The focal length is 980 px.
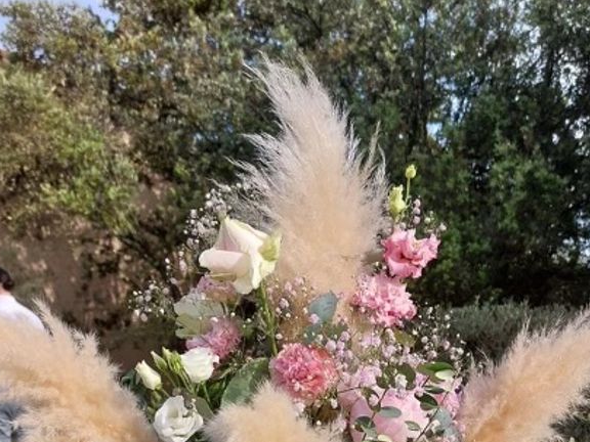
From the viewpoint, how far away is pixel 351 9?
8944 mm

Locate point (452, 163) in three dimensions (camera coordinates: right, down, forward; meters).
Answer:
(1.34, -0.49, 8.34)

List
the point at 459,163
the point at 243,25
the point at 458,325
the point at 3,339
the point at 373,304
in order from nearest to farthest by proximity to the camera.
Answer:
the point at 3,339, the point at 373,304, the point at 458,325, the point at 459,163, the point at 243,25

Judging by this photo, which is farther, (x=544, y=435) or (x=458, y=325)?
(x=458, y=325)

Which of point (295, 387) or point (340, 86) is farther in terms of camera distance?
point (340, 86)

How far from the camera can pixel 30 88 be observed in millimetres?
9948

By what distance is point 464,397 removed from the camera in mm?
1393

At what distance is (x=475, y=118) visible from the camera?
8616 mm

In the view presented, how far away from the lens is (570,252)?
876 cm

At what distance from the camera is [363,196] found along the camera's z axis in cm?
144

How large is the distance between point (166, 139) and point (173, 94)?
619 mm

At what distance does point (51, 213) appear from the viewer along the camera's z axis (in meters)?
10.8

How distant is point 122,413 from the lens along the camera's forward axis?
1244 mm

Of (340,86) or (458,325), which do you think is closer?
(458,325)

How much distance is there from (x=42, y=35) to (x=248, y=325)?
9.68 meters

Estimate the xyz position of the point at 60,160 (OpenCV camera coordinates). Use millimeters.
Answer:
(-2410, -627, 10099)

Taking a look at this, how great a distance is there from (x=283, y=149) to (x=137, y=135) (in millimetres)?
9307

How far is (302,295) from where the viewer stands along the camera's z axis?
1391mm

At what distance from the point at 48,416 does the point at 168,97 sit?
9190mm

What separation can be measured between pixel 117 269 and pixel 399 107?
4.59 m

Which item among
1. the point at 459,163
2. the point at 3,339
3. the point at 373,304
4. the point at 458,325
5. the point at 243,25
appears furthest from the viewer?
the point at 243,25

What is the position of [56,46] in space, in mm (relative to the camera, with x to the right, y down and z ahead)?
(-2503, -1836, 10318)

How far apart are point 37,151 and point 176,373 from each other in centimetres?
924
